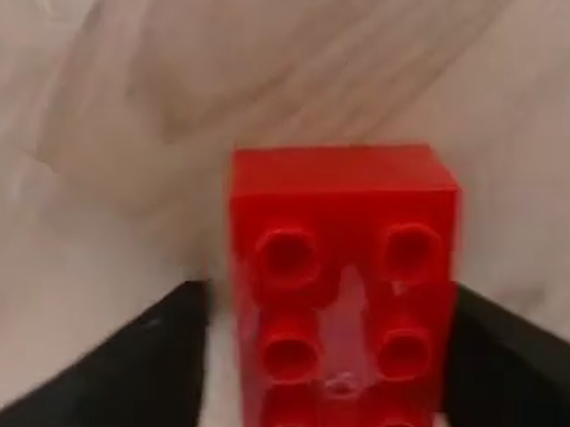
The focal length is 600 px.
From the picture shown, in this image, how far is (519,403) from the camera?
0.242 feet

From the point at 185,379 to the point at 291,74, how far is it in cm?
4.7

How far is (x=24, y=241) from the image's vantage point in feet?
0.325

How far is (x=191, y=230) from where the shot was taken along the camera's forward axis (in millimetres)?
99

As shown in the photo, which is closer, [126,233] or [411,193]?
[411,193]

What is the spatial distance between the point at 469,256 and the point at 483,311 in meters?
0.016

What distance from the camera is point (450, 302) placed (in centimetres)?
8.5

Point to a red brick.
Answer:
[343, 328]

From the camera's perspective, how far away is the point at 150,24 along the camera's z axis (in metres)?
0.085

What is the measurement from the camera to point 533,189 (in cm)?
9.7

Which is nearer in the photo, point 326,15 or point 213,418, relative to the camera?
point 326,15

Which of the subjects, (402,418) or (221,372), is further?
(221,372)

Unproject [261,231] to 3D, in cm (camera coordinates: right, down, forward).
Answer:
(-0.3, 0.2, 7.9)

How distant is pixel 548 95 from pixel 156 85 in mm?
59

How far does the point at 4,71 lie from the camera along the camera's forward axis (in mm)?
87

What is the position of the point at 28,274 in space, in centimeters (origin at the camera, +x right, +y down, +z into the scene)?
(-4.5, 1.1, 10.2)

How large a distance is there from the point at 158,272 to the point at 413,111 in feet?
0.163

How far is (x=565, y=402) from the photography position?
6.5cm
